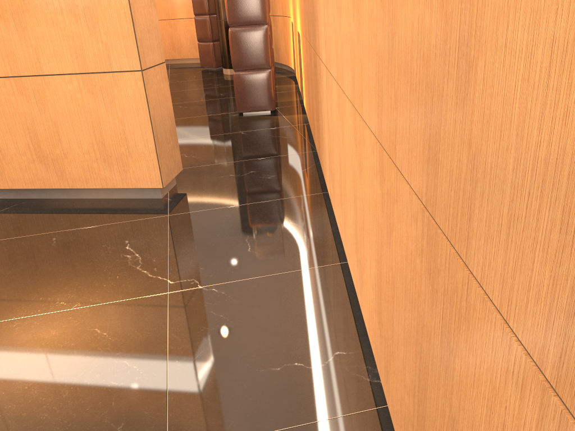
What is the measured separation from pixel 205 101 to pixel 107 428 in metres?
5.75

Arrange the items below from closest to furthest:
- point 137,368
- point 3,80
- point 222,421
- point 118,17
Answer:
point 222,421
point 137,368
point 118,17
point 3,80

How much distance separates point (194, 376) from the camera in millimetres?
1952

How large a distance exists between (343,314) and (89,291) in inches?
52.2

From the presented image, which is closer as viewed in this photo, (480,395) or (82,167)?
(480,395)

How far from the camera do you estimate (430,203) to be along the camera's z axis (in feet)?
3.17

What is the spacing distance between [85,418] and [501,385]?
5.20 ft

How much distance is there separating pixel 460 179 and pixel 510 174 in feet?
0.58

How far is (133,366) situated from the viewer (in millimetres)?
2030

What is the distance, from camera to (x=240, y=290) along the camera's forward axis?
2488mm

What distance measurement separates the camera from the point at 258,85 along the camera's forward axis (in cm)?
587

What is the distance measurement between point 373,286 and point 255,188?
2.14 metres

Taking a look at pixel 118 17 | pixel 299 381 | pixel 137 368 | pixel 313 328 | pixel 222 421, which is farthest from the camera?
pixel 118 17

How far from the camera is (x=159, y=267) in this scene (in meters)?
2.76

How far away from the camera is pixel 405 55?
1075mm

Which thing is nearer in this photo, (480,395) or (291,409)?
(480,395)

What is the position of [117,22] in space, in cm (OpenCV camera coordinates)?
(-108, -123, 316)

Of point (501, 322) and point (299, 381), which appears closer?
point (501, 322)

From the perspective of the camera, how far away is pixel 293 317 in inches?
88.8

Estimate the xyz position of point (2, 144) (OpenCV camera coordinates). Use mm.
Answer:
(-2101, -524, 3671)

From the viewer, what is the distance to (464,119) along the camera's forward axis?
2.47 feet

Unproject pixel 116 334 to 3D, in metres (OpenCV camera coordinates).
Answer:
(-0.77, 0.53, 2.23)

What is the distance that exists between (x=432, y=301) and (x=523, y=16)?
0.60 m
